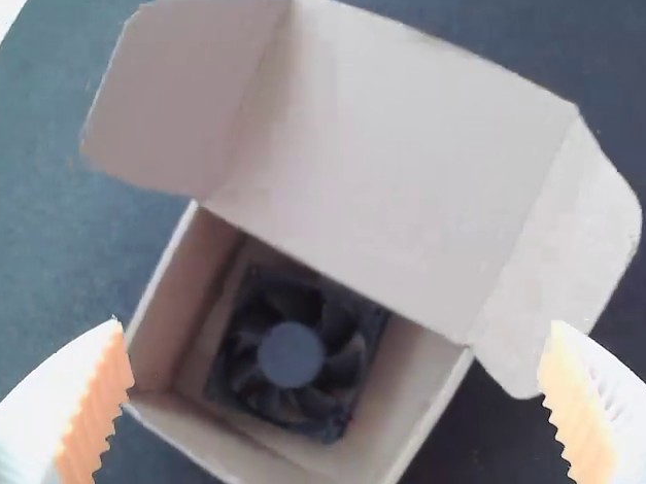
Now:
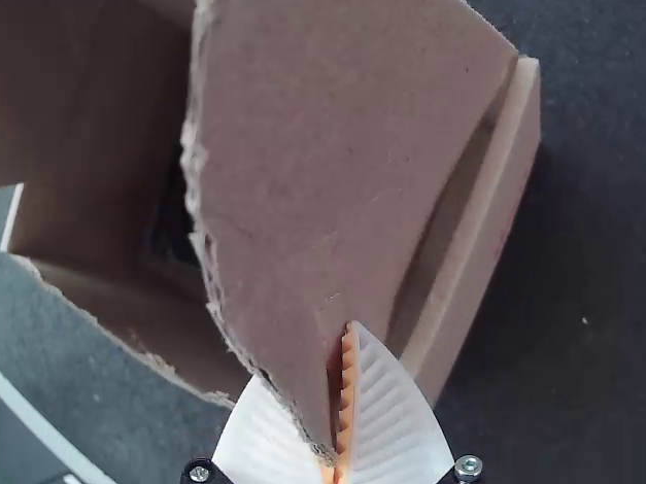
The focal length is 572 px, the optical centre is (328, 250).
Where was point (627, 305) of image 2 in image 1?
[512, 446]
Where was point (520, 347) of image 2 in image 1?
[439, 469]
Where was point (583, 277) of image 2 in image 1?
[485, 429]
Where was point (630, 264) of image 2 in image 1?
[516, 422]
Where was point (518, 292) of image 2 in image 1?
[441, 436]
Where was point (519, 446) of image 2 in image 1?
out of view
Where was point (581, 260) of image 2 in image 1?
[484, 418]
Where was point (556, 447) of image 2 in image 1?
out of view
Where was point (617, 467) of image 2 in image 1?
out of view
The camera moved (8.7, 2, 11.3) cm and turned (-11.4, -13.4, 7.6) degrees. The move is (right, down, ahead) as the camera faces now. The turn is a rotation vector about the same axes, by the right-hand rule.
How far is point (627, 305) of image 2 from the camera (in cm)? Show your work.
Same point in image 1: (512, 446)
Lens distortion: too large to triangulate
Depth by eye ≈ 20.4 cm
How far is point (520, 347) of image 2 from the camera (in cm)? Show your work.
Same point in image 1: (439, 469)
Lens distortion: too large to triangulate
Depth by eye ≈ 22.5 cm
